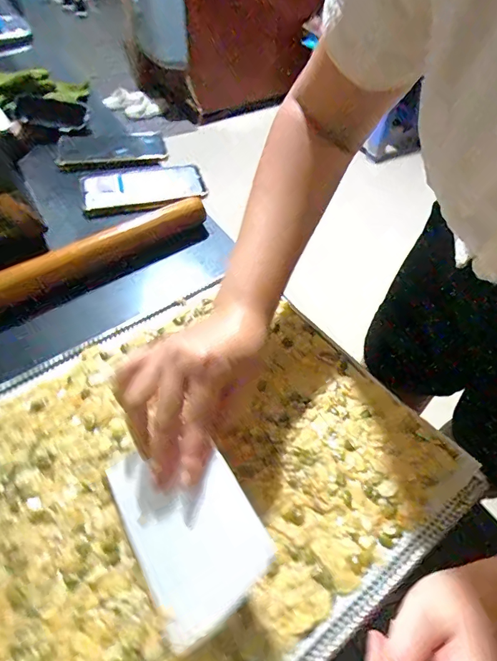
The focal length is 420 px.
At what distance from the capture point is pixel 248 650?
27.0cm

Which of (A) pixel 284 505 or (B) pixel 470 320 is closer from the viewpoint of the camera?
(A) pixel 284 505

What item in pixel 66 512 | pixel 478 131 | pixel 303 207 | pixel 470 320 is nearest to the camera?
pixel 478 131

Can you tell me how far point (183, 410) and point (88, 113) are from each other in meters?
0.621

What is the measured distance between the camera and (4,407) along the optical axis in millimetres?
371

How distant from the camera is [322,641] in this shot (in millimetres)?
275

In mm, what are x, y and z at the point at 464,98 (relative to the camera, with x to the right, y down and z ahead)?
(125, -134, 240)

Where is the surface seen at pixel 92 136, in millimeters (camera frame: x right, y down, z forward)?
(-252, -315, 674)

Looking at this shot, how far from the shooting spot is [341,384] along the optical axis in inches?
15.50

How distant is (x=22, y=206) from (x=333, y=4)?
38.5 cm

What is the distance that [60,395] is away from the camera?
379 millimetres

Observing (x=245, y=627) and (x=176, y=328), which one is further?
(x=176, y=328)

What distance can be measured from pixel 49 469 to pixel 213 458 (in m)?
0.149

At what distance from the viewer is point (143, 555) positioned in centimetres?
29.4

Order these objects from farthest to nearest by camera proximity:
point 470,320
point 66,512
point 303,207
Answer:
point 470,320
point 303,207
point 66,512

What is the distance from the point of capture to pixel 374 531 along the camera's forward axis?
0.316m

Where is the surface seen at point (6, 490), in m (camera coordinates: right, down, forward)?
(-0.188, 0.125, 0.325)

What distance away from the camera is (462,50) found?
8.90 inches

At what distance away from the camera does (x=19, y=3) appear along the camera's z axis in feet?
6.846

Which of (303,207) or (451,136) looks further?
(303,207)

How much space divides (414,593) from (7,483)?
30.4 centimetres

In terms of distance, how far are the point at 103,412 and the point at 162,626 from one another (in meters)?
0.169

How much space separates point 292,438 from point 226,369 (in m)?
0.107
